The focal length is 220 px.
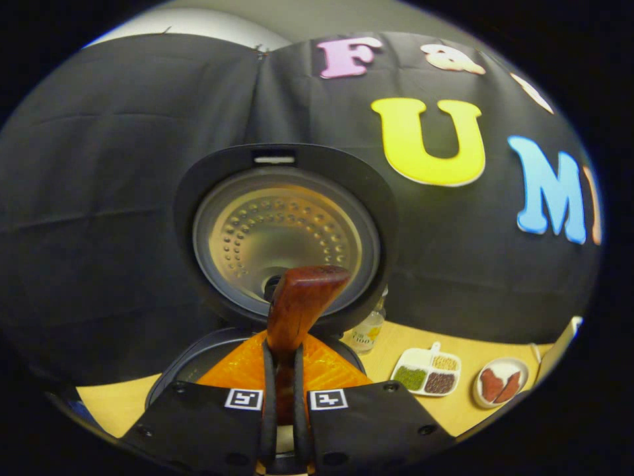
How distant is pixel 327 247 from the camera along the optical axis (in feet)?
0.634

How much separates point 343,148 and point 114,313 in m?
0.989

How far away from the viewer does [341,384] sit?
7.0cm

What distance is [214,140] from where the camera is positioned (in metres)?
0.635

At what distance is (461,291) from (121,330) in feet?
3.703

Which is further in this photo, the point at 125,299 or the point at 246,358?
the point at 125,299

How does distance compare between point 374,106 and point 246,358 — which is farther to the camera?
point 374,106

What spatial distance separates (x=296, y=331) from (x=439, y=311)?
0.591 metres

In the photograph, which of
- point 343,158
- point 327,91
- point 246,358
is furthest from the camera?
point 327,91

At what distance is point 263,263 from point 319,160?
12.6cm

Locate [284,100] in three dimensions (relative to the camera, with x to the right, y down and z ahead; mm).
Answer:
(-91, -567, 611)

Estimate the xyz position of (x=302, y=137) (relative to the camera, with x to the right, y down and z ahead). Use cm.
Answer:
(-3.7, -37.8, 63.2)

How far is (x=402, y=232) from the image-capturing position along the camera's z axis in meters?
0.550

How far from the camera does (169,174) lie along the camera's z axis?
545 mm

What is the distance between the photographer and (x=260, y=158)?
0.143 metres

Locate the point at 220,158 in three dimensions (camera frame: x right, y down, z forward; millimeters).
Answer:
(-73, -71, 141)

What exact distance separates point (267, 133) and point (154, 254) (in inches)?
24.87

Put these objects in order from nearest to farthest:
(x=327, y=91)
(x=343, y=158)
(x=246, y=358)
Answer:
(x=246, y=358) → (x=343, y=158) → (x=327, y=91)

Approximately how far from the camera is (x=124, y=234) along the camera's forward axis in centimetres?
45.6

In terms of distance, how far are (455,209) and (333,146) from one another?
1.337 ft

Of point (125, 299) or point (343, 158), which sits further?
point (125, 299)

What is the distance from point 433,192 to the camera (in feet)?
1.608

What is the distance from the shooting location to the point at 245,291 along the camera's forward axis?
21.8 cm
